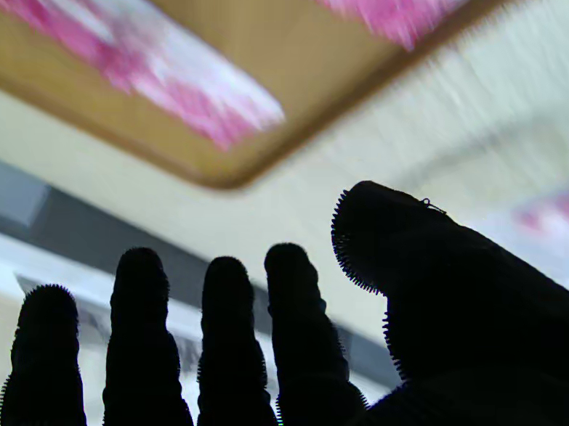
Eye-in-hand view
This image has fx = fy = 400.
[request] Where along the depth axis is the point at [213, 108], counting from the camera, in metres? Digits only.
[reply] 0.231
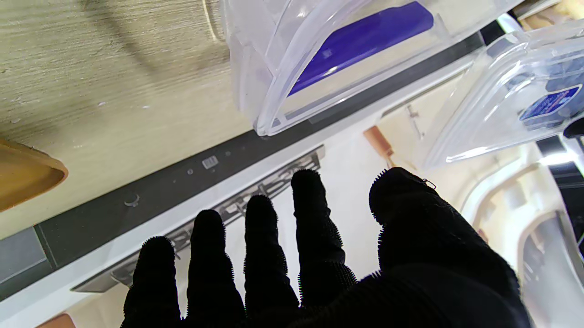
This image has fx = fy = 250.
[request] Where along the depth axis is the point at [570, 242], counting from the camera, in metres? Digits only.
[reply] 0.797
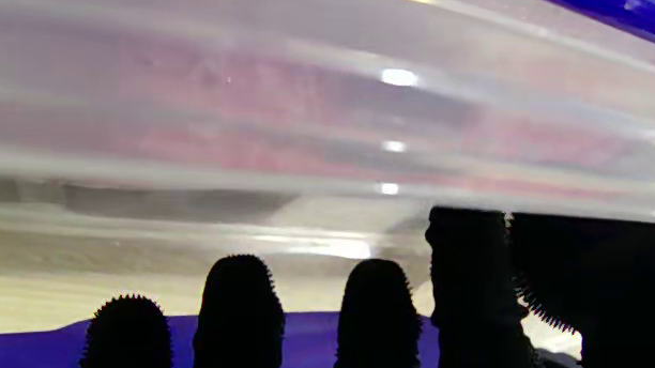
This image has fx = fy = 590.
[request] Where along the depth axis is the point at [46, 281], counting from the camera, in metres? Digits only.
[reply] 0.171
